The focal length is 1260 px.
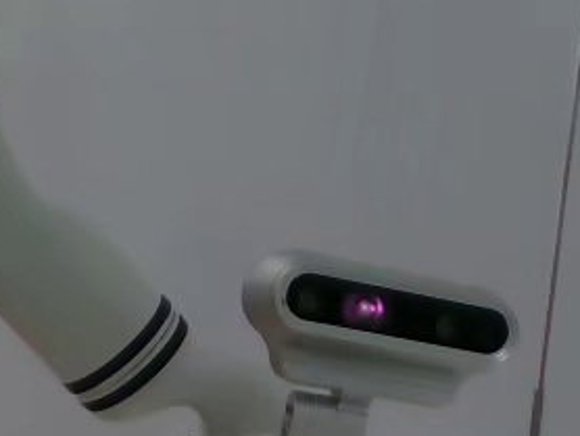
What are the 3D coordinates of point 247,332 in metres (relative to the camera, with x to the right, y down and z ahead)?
(-0.026, 0.069, 0.760)

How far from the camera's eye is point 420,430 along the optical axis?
745mm

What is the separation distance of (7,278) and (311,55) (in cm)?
32.5

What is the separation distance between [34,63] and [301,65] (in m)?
0.16

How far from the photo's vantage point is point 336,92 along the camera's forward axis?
75.7 cm

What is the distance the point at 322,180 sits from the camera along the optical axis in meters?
0.76

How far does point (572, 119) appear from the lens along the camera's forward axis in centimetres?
73.9

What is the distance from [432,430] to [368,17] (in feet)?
0.81

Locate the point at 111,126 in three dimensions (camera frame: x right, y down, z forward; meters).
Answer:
(-0.107, -0.055, 0.774)

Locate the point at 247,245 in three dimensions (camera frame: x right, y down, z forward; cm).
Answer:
(-2.6, 1.6, 76.1)

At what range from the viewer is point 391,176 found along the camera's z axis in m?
0.75

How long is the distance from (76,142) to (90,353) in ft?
0.99

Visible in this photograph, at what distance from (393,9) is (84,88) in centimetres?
19.1

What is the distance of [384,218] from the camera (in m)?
0.75

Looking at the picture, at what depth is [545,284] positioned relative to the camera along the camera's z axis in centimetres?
73.8

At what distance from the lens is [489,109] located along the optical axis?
745mm

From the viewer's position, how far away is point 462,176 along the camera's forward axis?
0.75 metres
